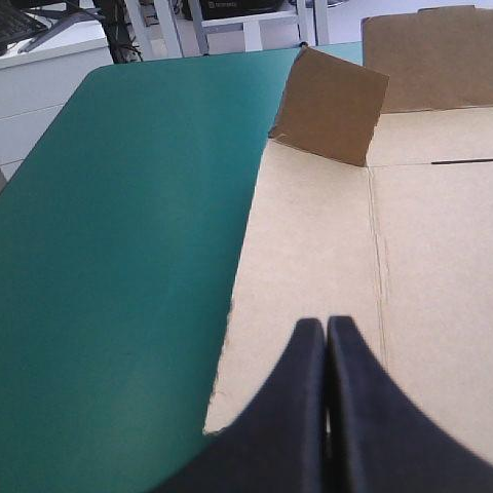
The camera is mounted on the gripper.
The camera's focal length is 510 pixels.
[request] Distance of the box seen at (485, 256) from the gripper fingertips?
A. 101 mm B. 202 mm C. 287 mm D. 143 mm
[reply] C
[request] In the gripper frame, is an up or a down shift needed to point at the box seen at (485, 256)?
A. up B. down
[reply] B
